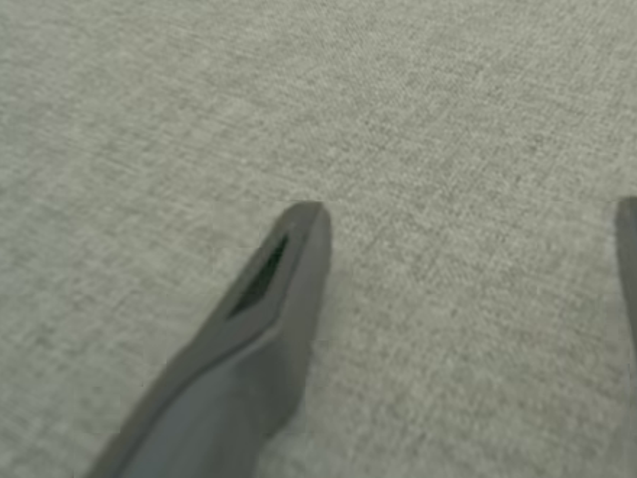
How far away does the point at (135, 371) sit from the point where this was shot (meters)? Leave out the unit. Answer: 0.104
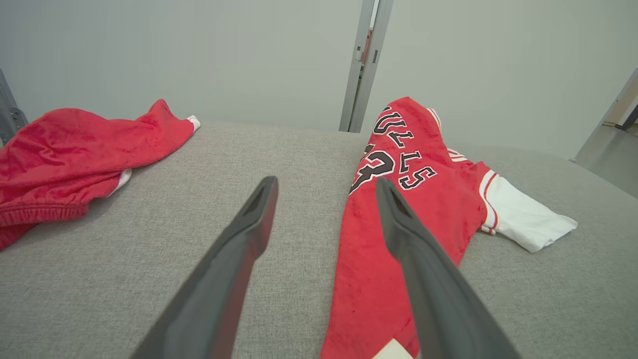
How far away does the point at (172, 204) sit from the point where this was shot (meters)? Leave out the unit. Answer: 0.252
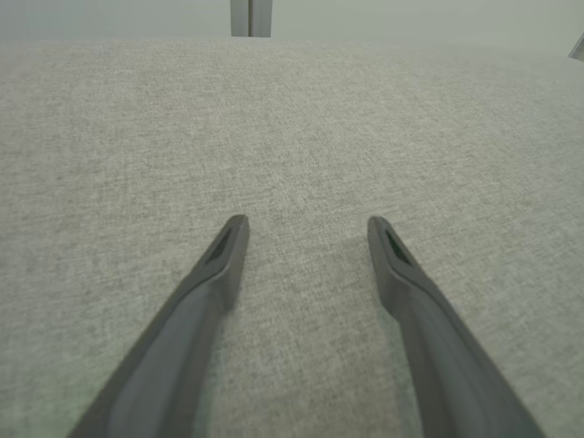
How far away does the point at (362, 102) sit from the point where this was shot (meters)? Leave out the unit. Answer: 0.177
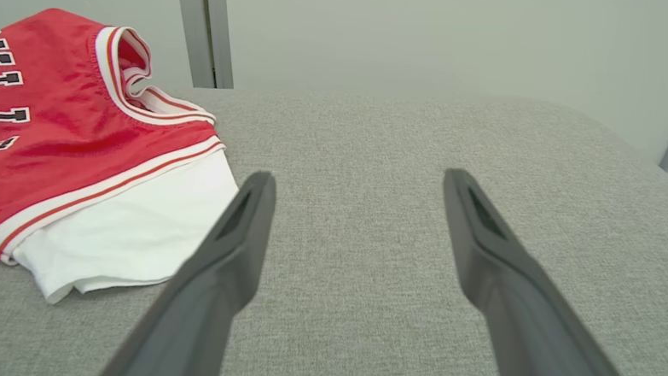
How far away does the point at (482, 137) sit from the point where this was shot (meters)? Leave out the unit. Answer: 0.404
